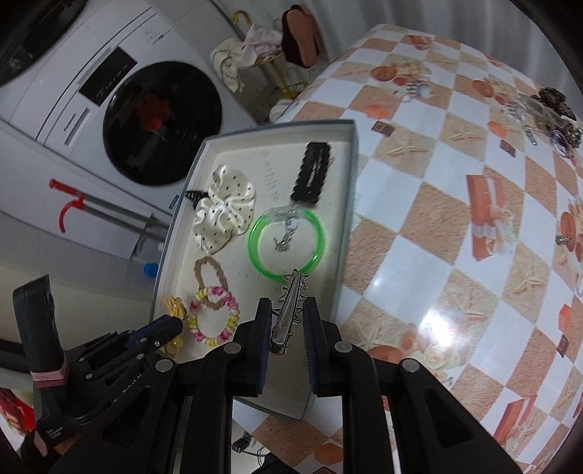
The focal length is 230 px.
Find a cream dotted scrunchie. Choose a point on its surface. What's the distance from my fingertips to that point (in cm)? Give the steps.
Where the fingertips would meet: at (287, 310), depth ~ 12.9 cm
Cream dotted scrunchie: at (224, 211), depth ~ 22.0 cm
Ahead = object depth - fingertip depth = 22.0 - 12.9 = 9.1 cm
Right of the fingertips ~ -6.3 cm
Down from the fingertips ~ -7.4 cm
Straight-line distance = sqrt(ahead**2 + right**2 + down**2) = sqrt(9.1**2 + (-6.3)**2 + (-7.4)**2) = 13.3 cm
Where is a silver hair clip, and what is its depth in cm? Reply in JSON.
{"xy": [289, 308], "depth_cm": 13.1}
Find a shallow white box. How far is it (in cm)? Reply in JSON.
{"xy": [347, 204], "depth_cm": 19.3}
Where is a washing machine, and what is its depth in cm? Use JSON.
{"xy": [145, 120], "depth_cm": 56.8}
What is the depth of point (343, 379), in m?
0.064
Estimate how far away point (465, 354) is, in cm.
13.6
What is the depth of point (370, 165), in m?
0.220
